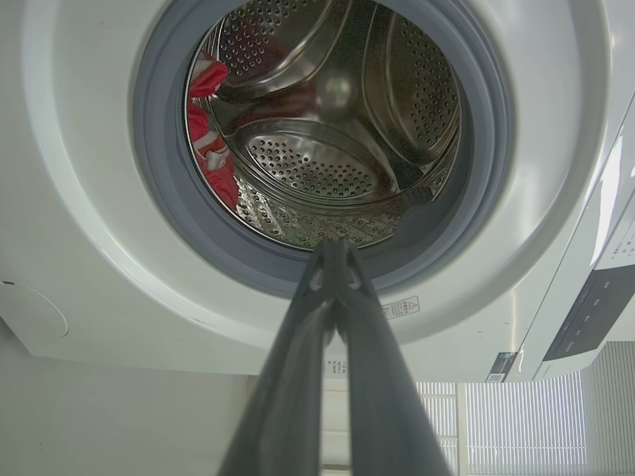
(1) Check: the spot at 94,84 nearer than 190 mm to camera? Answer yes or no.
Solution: no
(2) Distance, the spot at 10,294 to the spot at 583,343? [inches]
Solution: around 29 in
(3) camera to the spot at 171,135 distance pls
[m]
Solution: around 0.34 m
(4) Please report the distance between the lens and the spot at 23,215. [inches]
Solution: around 14 in
